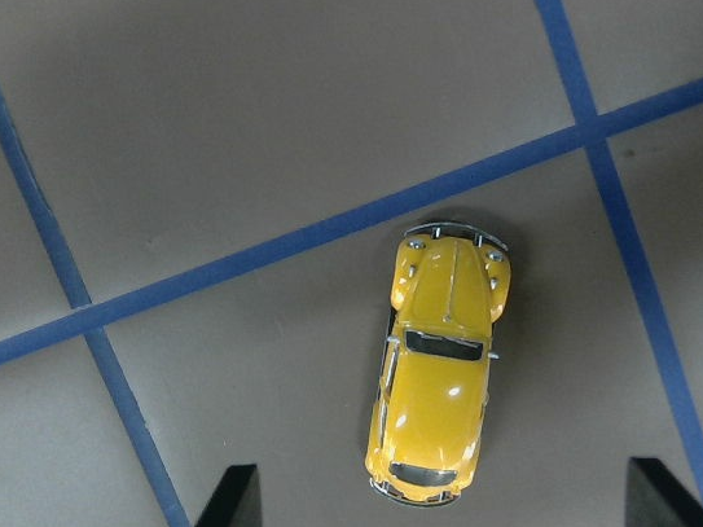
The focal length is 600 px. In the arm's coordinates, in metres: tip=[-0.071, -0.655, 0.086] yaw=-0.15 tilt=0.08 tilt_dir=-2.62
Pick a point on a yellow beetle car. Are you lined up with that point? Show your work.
Yellow beetle car: at (453, 273)
Where the gripper would land: (436, 399)
Error right in the picture ≈ 0.007 m
Error up in the picture ≈ 0.043 m
Picture right, in the arm's axes = (cos(yaw), sin(yaw)) = (cos(-0.15), sin(-0.15)) = (0.989, -0.149)
Picture up, in the arm's axes = (-sin(yaw), cos(yaw)) = (0.149, 0.989)
Move = error right × picture right + error up × picture up = 0.007 × (0.989, -0.149) + 0.043 × (0.149, 0.989) = (0.013, 0.041) m
Target = tip + move = (-0.071, -0.655) + (0.013, 0.041) = (-0.058, -0.614) m
Length of the move = √(0.013² + 0.041²) = 0.043 m
Lined up (within 0.02 m)? 0.043 ≥ 0.02, so no
